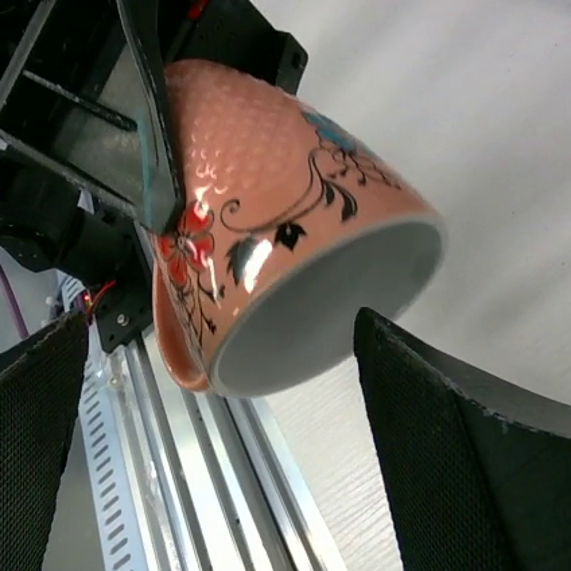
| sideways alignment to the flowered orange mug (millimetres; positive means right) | +19 |
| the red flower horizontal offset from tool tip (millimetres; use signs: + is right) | -9 |
